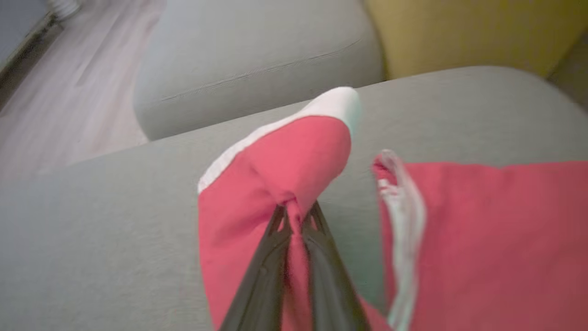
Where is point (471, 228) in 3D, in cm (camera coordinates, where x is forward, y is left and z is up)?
(16.2, -13.0, -3.3)

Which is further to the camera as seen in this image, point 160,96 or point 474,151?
point 160,96

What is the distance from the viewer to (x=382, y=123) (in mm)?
241

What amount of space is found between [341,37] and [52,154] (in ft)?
5.565

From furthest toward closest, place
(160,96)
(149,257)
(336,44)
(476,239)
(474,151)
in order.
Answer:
(160,96)
(336,44)
(149,257)
(474,151)
(476,239)

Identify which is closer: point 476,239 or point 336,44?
point 476,239

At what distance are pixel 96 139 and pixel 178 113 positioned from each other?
41.47 inches

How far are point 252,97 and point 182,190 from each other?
27.3cm

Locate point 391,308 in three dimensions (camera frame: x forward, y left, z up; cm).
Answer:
(16.1, -7.0, -9.0)

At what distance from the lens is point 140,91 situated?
469 millimetres

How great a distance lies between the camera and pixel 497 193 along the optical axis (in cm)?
17.0

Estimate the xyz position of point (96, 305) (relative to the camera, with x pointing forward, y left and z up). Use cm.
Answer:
(22.7, 20.7, -12.8)

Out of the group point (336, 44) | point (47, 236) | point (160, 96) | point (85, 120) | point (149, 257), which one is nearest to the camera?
point (149, 257)

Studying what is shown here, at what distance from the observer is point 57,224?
310mm

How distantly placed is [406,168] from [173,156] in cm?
28.8

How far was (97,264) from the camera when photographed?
9.87 inches

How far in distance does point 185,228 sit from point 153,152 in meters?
0.157

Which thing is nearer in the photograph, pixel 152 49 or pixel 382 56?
pixel 382 56

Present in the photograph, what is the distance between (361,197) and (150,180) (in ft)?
0.873

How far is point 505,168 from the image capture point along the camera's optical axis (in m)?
0.184

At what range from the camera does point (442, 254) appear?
0.536ft

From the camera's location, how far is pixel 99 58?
1.671 metres

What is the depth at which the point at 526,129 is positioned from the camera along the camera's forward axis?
0.201 metres
